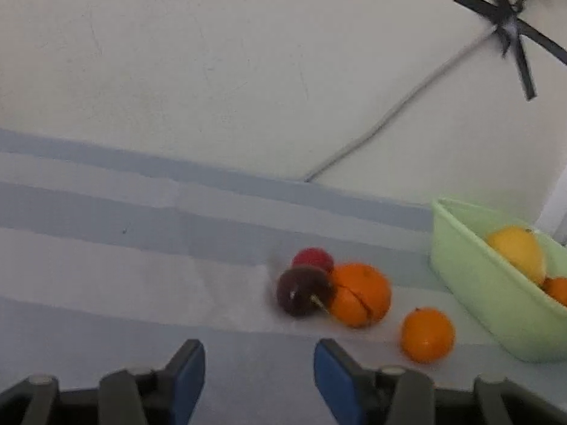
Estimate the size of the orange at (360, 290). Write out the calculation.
Real size ~ 3.5 cm
Endpoints: (358, 327), (362, 264)
Size in pixels = sqrt((362 - 358)**2 + (327 - 264)**2) = 63 px
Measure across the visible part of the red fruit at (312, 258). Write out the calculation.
Real size ~ 2.3 cm
Endpoints: (296, 255), (334, 262)
Size in pixels = sqrt((334 - 296)**2 + (262 - 255)**2) = 39 px
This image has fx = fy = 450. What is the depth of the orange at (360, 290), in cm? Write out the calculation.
Depth = focal length * real size / size in pixels = 450 * 3.5 / 63 = 25.0 cm
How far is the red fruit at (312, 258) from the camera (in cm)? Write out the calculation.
Depth = focal length * real size / size in pixels = 450 * 2.3 / 39 = 26.5 cm
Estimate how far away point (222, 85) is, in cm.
39.4
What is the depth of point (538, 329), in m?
0.252
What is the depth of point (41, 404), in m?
0.081
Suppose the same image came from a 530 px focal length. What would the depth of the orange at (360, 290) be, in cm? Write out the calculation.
Depth = focal length * real size / size in pixels = 530 * 3.5 / 63 = 29.4 cm
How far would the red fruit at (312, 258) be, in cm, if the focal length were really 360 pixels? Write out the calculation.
Depth = focal length * real size / size in pixels = 360 * 2.3 / 39 = 21.2 cm
